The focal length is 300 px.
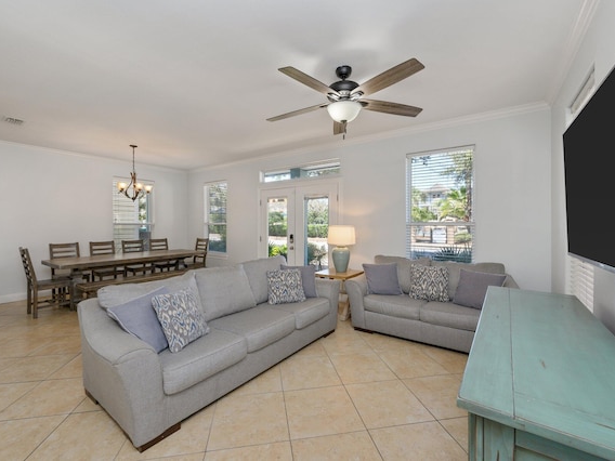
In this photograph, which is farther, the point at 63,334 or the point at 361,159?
the point at 361,159

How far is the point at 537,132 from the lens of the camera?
3519 millimetres

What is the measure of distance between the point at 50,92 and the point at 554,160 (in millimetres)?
5296

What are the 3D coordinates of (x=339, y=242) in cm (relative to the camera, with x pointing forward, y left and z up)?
(434, -46, -18)

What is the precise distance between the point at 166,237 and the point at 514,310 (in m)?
6.92

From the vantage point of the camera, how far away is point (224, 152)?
5534 millimetres

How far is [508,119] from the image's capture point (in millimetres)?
3663

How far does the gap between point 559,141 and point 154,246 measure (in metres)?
6.74

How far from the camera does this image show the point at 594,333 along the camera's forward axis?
4.54 feet

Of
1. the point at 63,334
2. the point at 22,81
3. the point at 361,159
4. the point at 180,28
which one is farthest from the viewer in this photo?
the point at 361,159

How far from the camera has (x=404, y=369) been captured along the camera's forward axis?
9.01ft

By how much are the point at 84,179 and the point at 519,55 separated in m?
6.77

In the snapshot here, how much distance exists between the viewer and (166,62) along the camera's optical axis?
2.50 m

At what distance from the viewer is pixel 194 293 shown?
2619 mm

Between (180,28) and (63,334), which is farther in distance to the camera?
(63,334)

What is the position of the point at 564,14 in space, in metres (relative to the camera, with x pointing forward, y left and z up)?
(2.02, -1.70, 1.43)

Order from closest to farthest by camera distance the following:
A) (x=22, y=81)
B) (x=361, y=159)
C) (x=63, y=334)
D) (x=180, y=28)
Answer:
1. (x=180, y=28)
2. (x=22, y=81)
3. (x=63, y=334)
4. (x=361, y=159)

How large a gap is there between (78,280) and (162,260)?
1263 mm

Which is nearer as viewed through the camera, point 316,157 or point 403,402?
point 403,402

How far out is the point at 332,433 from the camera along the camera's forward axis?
1922 mm

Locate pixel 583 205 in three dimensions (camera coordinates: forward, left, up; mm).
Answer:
(1571, -1414, 131)

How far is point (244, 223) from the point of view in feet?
20.7

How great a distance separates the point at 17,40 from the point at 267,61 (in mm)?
1833
